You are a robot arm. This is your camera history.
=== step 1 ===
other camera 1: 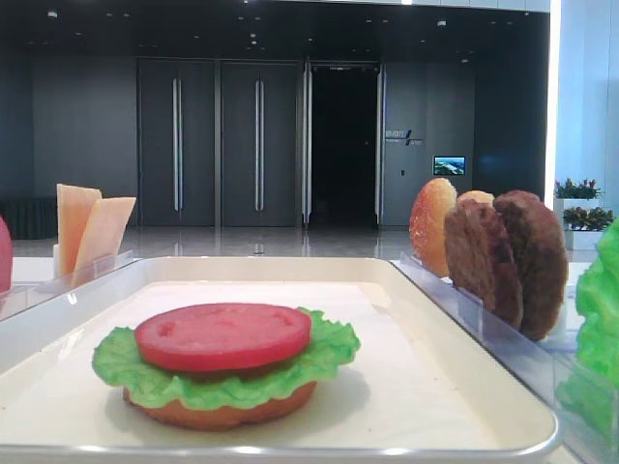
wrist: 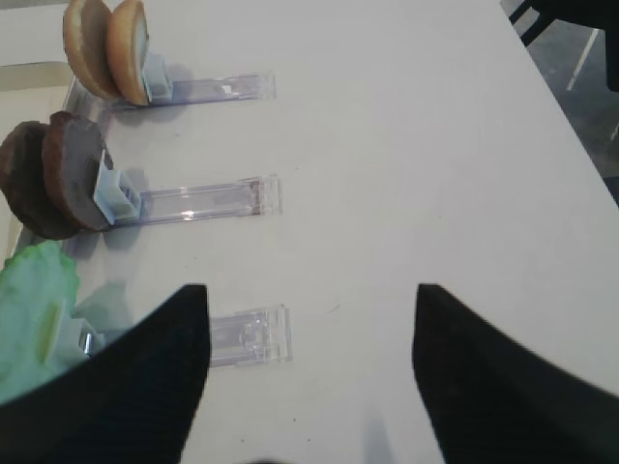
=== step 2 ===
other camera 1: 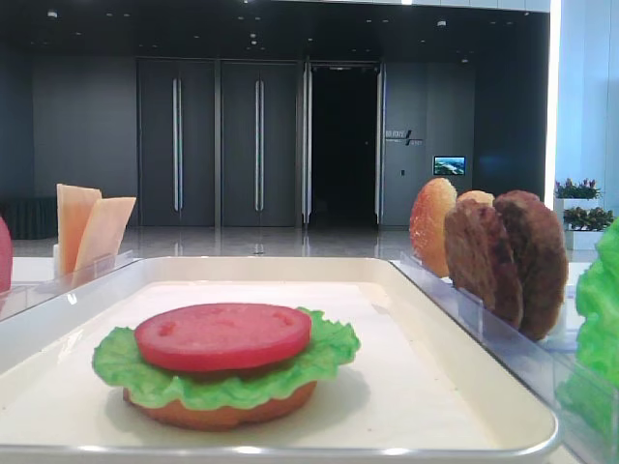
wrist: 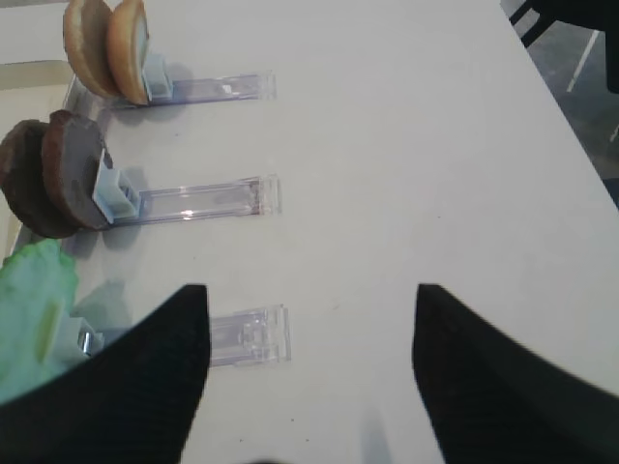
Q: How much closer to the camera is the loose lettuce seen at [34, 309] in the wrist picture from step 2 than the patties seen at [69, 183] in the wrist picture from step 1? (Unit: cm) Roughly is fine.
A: 5cm
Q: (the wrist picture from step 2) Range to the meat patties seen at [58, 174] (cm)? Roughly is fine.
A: 32cm
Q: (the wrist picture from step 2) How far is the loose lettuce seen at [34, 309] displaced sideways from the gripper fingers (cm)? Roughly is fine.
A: Left by 16cm
